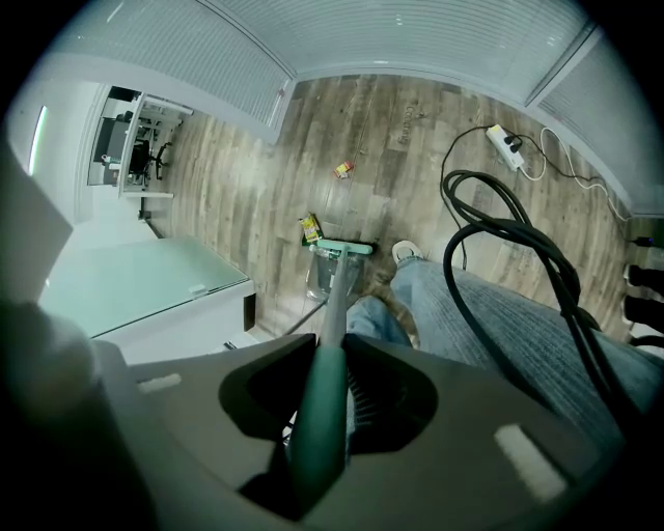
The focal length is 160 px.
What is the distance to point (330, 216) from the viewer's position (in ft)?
2.490

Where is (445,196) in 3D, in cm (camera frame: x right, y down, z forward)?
(47.3, -26.8, 54.9)

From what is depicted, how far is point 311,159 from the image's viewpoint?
0.742 m

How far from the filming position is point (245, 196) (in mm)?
962

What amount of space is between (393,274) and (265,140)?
3.385 ft

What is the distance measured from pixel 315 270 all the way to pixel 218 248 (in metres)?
0.973

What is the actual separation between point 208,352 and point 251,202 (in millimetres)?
1033

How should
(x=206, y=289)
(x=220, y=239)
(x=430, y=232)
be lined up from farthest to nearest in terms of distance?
(x=220, y=239)
(x=206, y=289)
(x=430, y=232)

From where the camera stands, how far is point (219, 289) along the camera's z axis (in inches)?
32.89

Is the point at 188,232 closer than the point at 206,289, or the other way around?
the point at 206,289

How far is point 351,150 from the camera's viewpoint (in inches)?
26.00

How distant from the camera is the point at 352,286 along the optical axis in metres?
0.778

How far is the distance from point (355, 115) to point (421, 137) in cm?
34.3

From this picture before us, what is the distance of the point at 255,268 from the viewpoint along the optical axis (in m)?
1.026

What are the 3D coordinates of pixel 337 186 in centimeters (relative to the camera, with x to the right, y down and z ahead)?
(2.3, -36.0, 71.8)

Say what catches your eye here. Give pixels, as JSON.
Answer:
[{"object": "green broom handle", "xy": [331, 312]}]

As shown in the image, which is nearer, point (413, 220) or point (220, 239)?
point (413, 220)

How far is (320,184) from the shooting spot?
0.750 metres
